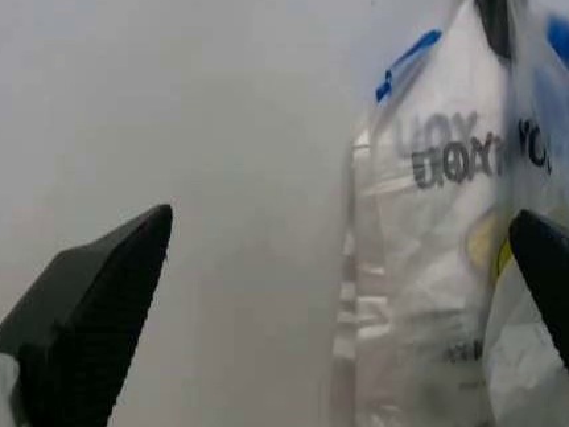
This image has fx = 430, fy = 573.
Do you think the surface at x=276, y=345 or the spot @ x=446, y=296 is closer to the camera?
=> the spot @ x=446, y=296
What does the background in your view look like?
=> It is a plain, smooth, light grey surface.
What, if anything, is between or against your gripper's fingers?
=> White plastic packaging by the right finger; it's unclear whether they touch
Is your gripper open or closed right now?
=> Open
